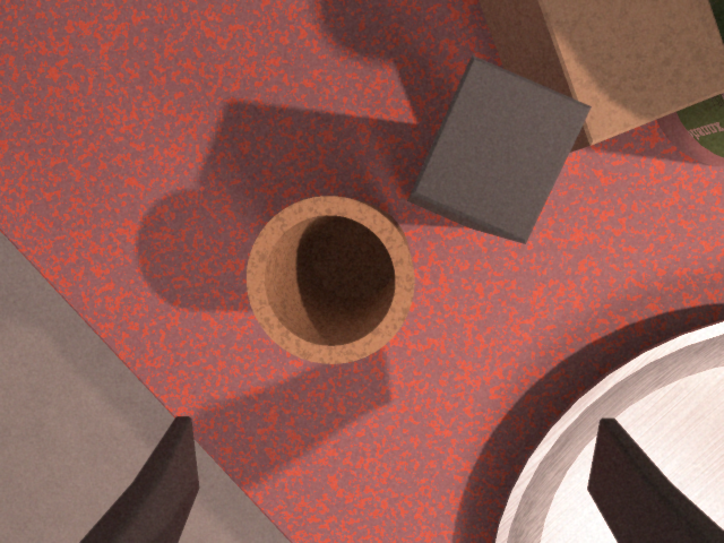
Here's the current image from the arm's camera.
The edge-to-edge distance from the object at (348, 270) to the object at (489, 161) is 8 mm.
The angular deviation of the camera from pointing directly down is 8 degrees.
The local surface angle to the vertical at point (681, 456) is 90 degrees.
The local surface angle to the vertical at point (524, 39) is 0 degrees.
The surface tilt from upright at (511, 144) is 90 degrees.
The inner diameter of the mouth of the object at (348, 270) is 34 mm.
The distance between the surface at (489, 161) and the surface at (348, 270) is 108 mm.
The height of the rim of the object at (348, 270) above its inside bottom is 71 mm.
